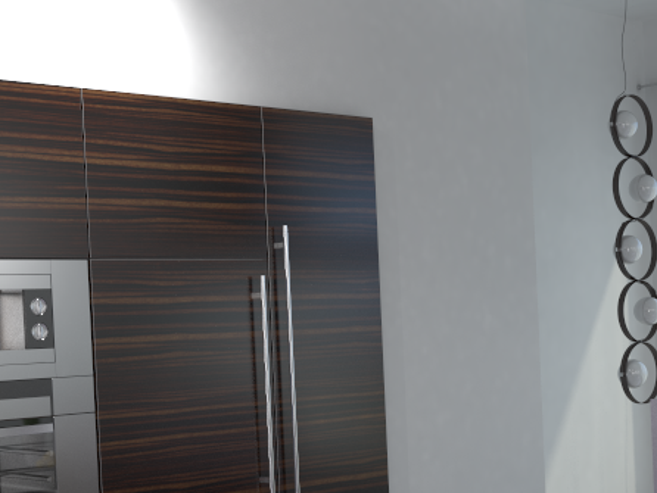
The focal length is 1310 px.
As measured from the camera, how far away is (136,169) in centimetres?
477

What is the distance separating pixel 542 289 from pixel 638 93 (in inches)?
63.5

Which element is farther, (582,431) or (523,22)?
(582,431)

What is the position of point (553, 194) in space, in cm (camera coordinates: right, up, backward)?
(133, 30, -779)

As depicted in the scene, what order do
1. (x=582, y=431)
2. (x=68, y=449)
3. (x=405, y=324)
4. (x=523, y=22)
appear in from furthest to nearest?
(x=582, y=431)
(x=523, y=22)
(x=405, y=324)
(x=68, y=449)

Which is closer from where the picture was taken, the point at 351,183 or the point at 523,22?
the point at 351,183

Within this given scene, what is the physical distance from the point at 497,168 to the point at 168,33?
6.13 feet

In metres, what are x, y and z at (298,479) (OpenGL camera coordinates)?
(-0.12, -0.91, -5.08)

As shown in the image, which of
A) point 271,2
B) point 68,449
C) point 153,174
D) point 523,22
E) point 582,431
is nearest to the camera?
point 68,449

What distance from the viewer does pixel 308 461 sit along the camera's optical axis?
519cm

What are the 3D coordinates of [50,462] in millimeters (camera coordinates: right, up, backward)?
(-951, -741, -4441)

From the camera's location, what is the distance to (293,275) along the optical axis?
522cm

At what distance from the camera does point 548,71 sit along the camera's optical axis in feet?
25.7

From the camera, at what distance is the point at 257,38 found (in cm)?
527

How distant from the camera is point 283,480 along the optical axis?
16.7 feet

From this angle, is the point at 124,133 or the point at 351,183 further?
the point at 351,183

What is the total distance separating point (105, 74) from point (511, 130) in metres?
2.22

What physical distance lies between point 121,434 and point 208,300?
2.05 ft

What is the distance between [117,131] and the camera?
4.73 metres

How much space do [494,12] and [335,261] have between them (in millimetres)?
1626

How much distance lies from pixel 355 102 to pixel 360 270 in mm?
720

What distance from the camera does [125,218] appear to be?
186 inches

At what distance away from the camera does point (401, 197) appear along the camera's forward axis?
5733 millimetres
